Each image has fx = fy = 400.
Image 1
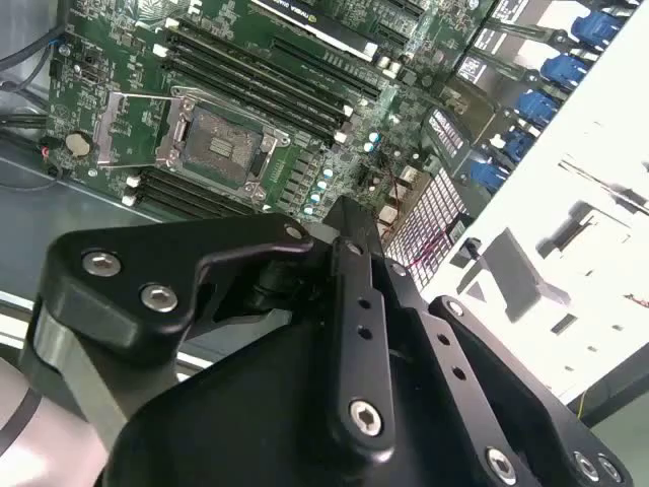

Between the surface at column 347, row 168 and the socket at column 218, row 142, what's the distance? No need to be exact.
approximately 113 mm
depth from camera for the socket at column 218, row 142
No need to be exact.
approximately 342 mm
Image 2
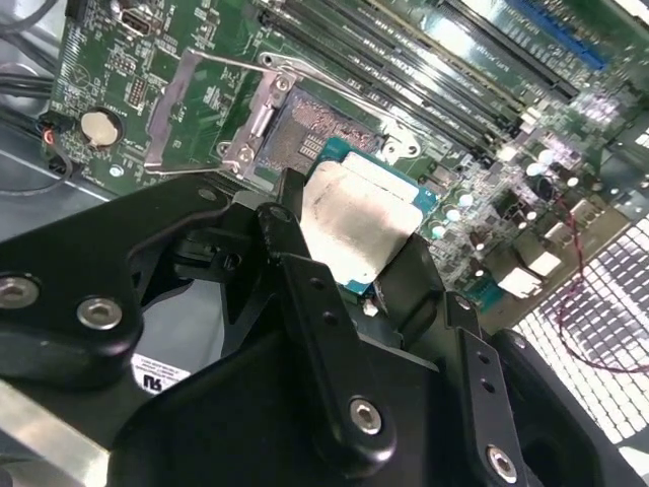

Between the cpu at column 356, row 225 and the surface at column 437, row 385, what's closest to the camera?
the surface at column 437, row 385
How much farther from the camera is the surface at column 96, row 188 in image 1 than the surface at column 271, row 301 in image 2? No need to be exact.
280 mm
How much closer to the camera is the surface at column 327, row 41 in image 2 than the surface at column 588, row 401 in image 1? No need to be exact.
1536 mm
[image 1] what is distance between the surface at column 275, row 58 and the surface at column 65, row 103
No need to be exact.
approximately 182 mm
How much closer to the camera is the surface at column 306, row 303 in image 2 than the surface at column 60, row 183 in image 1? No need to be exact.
279 mm
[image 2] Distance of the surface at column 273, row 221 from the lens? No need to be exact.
approximately 109 mm
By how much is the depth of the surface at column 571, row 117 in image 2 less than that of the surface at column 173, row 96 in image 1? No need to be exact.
101 mm
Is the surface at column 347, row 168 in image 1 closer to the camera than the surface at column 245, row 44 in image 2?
no
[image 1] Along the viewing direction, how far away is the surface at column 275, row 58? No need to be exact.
approximately 307 mm
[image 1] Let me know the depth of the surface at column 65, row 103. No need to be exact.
approximately 331 mm
